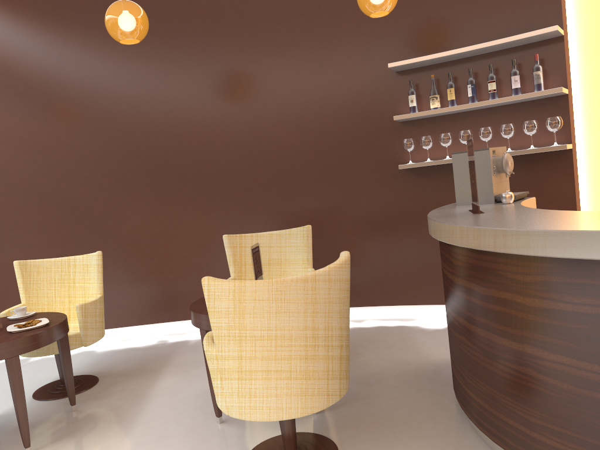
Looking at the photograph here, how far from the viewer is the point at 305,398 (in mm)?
2278

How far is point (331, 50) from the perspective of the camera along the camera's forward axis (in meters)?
4.82

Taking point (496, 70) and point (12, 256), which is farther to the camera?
point (12, 256)

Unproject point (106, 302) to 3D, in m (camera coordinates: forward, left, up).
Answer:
(5.33, 1.98, -0.79)

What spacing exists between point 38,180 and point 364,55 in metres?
3.43

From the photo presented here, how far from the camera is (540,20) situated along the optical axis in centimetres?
406

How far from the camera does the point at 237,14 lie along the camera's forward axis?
16.3 ft

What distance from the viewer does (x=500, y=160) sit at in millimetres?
3207

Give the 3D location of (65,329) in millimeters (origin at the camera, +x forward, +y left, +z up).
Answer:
(3319, 1495, -668)

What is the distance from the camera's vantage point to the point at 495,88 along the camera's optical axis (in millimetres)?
4171

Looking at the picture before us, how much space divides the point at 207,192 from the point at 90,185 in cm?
119

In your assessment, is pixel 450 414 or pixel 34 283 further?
pixel 34 283

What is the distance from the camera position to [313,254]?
509 cm

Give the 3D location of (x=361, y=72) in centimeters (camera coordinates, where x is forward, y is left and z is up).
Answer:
(476, -56, 140)

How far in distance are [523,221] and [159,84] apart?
157 inches

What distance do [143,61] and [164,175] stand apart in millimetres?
1134

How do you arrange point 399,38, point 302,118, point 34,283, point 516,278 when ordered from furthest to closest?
point 302,118 > point 399,38 > point 34,283 > point 516,278

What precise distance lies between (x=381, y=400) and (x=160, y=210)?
3.07 meters

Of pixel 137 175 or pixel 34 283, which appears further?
pixel 137 175

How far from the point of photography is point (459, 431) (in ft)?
8.81

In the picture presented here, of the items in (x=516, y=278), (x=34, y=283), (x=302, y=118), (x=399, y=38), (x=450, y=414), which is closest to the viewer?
(x=516, y=278)

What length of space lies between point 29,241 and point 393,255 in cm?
365

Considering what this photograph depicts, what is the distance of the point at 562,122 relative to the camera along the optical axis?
3.96 meters
